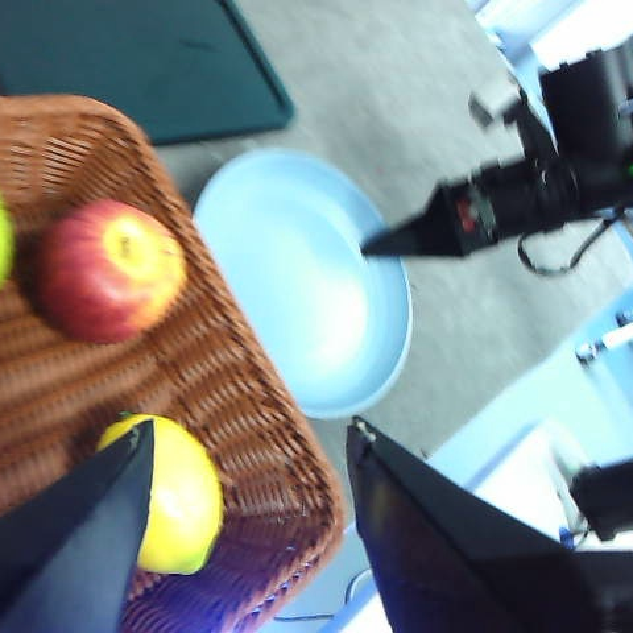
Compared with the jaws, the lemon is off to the left.
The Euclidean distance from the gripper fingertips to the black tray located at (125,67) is 16.2 inches.
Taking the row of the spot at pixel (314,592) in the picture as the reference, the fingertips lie above it.
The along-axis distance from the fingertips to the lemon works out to 4.7 inches.
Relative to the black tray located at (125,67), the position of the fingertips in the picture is lower.
